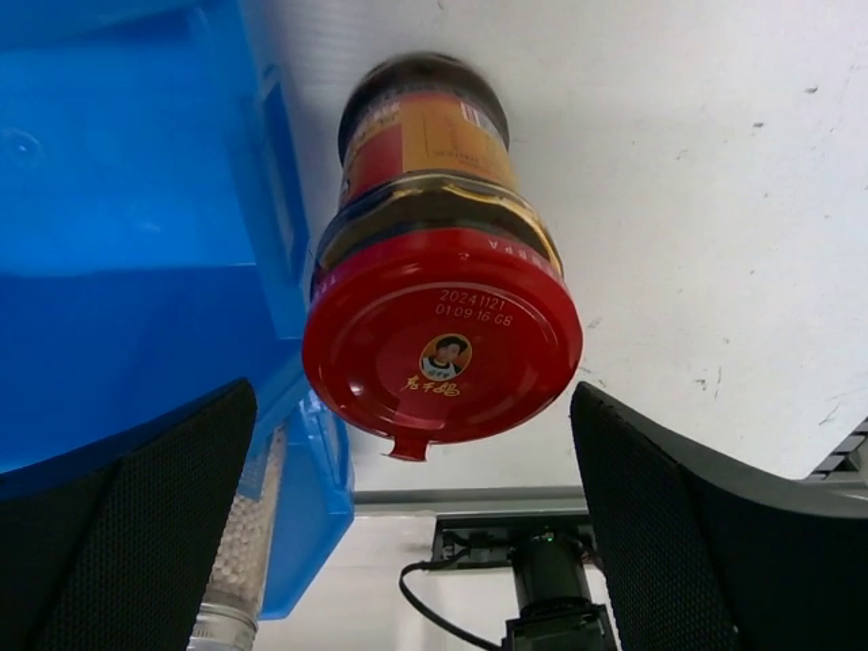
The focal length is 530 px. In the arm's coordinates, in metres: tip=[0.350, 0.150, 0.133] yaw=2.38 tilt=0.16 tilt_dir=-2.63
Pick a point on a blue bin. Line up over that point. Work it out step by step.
Blue bin: at (155, 229)
Going straight down, the gripper lands at: (411, 392)
Offset right in the picture ≈ -0.118 m
Offset up in the picture ≈ -0.017 m, ignoring height (the point only appears above the landing spot because of the viewpoint)
Picture right, in the arm's axes = (cos(yaw), sin(yaw)) = (cos(2.38), sin(2.38)) = (-0.724, 0.690)
Picture up, in the arm's axes = (-sin(yaw), cos(yaw)) = (-0.690, -0.724)
Move = offset right · picture right + offset up · picture up = -0.118 · (-0.724, 0.690) + (-0.017) · (-0.690, -0.724) = (0.097, -0.069) m
New position = tip + move = (0.350, 0.150) + (0.097, -0.069) = (0.447, 0.081) m
Distance to move = √(0.097² + (-0.069)²) = 0.119 m
Already lined up (within 0.02 m)? 0.119 ≥ 0.02, so no
